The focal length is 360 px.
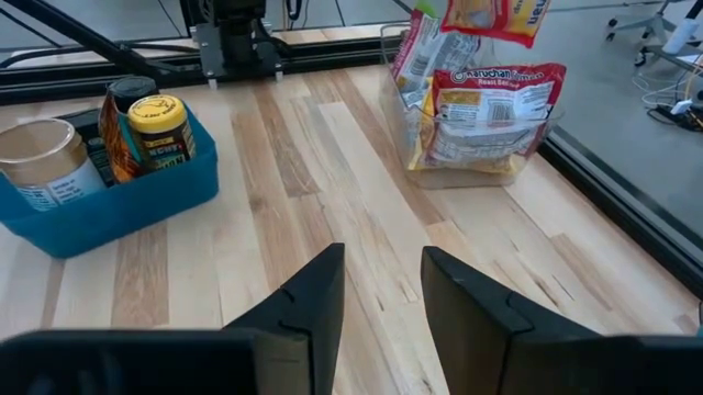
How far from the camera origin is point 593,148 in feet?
6.925

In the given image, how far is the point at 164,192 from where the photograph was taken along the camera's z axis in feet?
1.166

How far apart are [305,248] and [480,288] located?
30.4 centimetres

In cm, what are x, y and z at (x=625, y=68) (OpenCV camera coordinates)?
(225.9, -107.9, 291.6)

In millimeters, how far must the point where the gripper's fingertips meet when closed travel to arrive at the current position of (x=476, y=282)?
35

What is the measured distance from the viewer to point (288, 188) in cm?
42.7

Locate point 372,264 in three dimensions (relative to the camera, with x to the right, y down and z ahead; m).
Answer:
(0.021, 0.066, 0.360)

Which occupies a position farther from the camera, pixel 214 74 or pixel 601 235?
pixel 214 74

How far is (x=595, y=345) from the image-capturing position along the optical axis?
0.133ft

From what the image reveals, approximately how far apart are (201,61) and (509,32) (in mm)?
456

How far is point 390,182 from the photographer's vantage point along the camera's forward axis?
1.459ft

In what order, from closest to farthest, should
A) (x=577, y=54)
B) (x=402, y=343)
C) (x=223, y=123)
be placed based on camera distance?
(x=402, y=343)
(x=223, y=123)
(x=577, y=54)

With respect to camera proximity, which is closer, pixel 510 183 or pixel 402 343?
pixel 402 343

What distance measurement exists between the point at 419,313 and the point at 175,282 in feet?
0.746

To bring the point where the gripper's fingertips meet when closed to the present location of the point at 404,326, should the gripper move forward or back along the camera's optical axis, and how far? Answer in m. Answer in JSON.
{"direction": "forward", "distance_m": 0.208}

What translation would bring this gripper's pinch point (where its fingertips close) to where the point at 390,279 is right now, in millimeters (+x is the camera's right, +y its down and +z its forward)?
(27, 60, 240)

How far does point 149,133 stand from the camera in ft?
1.069

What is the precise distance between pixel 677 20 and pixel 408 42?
4067 mm

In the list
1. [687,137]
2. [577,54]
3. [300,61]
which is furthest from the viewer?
[577,54]

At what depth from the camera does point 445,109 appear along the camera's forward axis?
373 mm

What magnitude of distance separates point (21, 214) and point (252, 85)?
14.38 inches

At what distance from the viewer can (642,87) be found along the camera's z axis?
271.1 centimetres

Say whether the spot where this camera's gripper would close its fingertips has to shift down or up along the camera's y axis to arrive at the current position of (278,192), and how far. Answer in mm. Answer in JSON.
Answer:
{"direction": "up", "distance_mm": 26}

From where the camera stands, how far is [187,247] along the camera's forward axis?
35.8cm

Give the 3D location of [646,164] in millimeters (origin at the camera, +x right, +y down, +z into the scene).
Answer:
(1694, -202, 2032)

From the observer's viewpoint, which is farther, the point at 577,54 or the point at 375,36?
the point at 577,54

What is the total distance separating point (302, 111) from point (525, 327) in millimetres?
517
